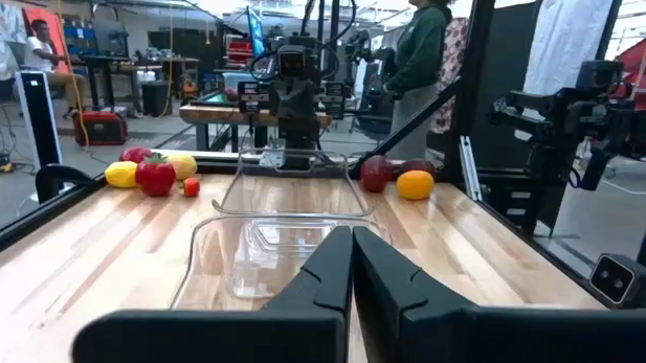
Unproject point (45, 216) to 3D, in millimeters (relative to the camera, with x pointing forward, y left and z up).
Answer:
(495, 410, -51)

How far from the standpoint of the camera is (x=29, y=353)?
283 millimetres

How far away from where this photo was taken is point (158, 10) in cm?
393.5

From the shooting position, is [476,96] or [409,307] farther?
[476,96]

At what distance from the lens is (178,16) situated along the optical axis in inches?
155.68

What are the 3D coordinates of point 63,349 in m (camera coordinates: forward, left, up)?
(0.288, 0.224, -0.146)

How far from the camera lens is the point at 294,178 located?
752 millimetres

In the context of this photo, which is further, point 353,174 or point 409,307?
point 353,174

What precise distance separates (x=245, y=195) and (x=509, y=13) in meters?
3.462

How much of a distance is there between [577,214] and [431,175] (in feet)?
9.530

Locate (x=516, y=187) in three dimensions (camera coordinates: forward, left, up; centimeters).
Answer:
(80.3, -46.2, -1.5)

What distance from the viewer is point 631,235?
100.56 inches

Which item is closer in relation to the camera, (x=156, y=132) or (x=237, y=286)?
(x=237, y=286)

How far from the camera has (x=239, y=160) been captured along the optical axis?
75.5cm

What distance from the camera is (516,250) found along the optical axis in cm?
50.1

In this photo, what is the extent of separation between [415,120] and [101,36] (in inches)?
173.30

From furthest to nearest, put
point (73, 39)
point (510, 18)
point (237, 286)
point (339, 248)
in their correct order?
point (73, 39)
point (510, 18)
point (237, 286)
point (339, 248)

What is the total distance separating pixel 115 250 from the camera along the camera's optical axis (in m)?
0.439

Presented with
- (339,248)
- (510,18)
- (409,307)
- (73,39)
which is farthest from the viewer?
(73,39)

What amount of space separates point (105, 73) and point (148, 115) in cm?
62.9

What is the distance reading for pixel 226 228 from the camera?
1.689ft

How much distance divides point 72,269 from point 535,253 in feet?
2.020

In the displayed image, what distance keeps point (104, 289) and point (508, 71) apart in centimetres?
357.9
